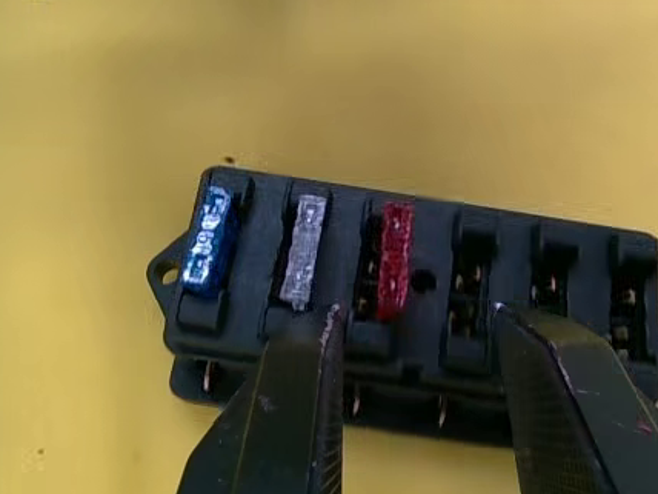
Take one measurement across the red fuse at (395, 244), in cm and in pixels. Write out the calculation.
Physical size ≈ 2.3 cm
Opposite edges: (390, 319), (399, 203)
Apparent size = √((399 − 390)² + (319 − 203)²) = 116 px
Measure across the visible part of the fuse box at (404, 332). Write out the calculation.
Physical size ≈ 4.7 cm
Opposite edges: (390, 428), (424, 199)
Apparent size = √((424 − 390)² + (428 − 199)²) = 232 px
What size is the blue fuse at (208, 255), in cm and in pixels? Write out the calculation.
Physical size ≈ 2.1 cm
Opposite edges: (198, 293), (225, 192)
Apparent size = √((225 − 198)² + (293 − 192)²) = 105 px
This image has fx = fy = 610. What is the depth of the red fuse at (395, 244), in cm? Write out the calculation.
Distance = focal length × physical size / apparent size = 610 × 2.3 / 116 = 12.1 cm
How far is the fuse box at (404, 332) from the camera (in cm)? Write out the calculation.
Distance = focal length × physical size / apparent size = 610 × 4.7 / 232 = 12.4 cm
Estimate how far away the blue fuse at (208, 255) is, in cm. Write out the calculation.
Distance = focal length × physical size / apparent size = 610 × 2.1 / 105 = 12.2 cm
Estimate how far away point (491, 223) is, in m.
0.123
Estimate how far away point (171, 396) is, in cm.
12.8
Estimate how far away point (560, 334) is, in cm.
8.0
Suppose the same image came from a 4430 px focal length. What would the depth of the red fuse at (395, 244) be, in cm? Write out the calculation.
Distance = focal length × physical size / apparent size = 4430 × 2.3 / 116 = 87.8 cm
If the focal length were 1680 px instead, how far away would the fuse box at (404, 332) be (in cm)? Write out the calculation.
Distance = focal length × physical size / apparent size = 1680 × 4.7 / 232 = 34.0 cm
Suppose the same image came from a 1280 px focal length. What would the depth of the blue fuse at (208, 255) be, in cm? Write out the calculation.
Distance = focal length × physical size / apparent size = 1280 × 2.1 / 105 = 25.6 cm
